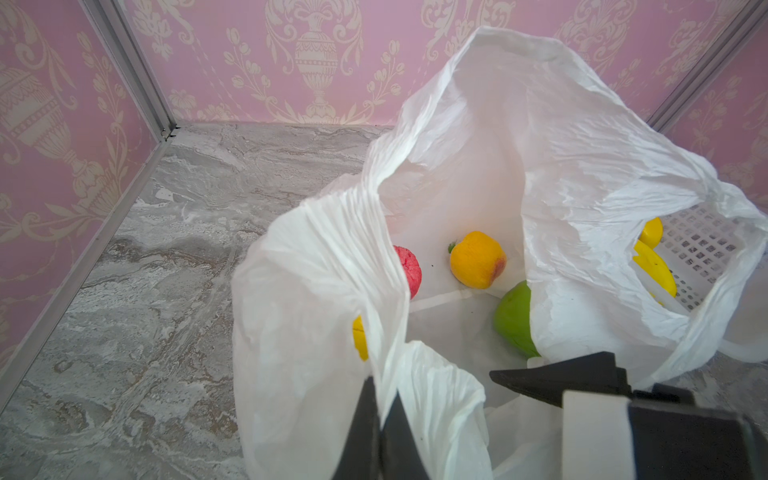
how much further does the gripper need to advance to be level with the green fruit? 16.7 cm.
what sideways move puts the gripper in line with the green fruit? 14.9 cm to the right.
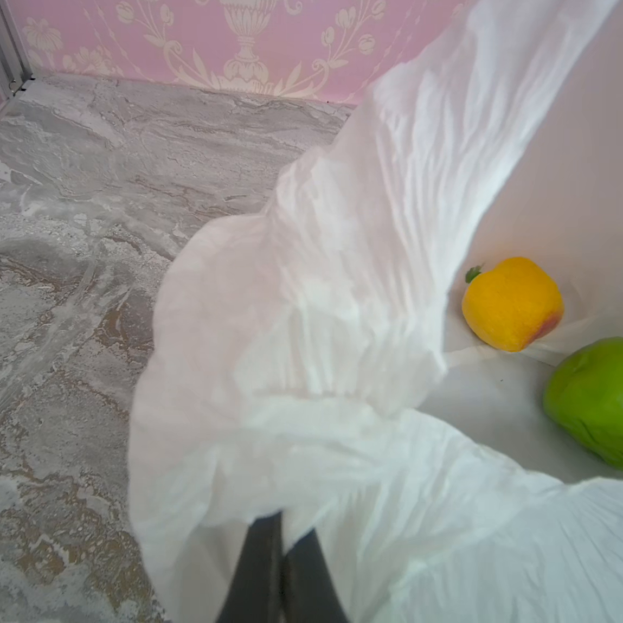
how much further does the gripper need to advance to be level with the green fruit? 8.2 cm.
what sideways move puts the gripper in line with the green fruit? 17.3 cm to the right.
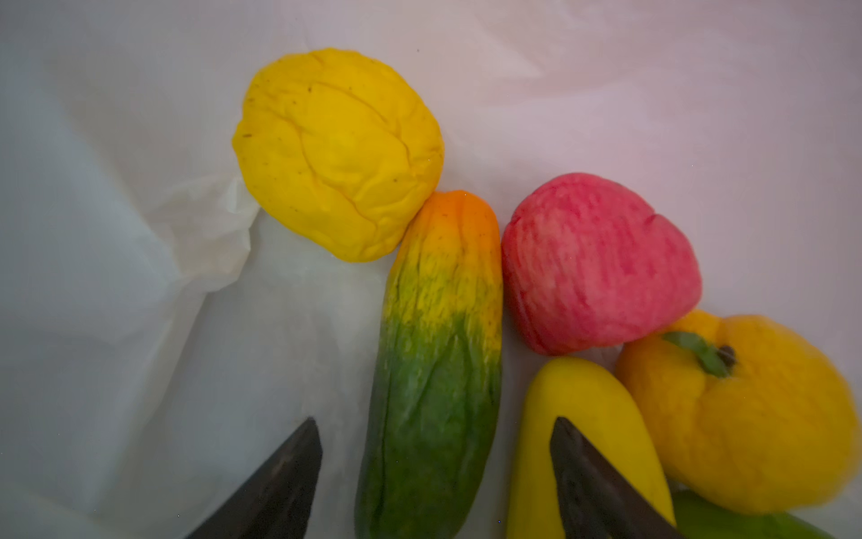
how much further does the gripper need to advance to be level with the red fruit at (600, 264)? 2.4 cm.
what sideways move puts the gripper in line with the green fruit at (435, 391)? 0.2 cm to the right.
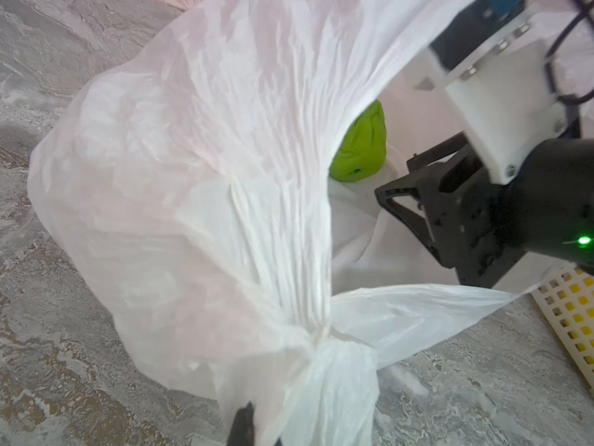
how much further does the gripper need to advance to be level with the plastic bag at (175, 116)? 6.6 cm.
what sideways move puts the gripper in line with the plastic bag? 2.8 cm to the left.
